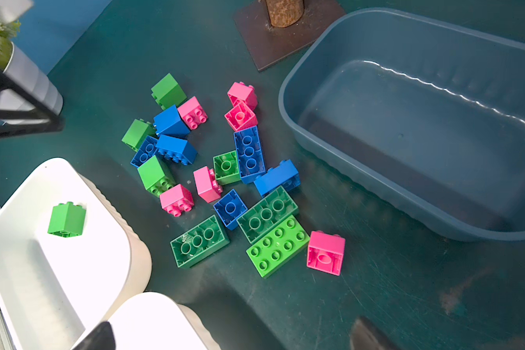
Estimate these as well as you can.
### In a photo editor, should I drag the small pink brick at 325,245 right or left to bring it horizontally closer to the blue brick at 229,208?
Left

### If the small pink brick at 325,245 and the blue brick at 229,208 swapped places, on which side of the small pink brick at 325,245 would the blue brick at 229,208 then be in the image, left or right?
Right

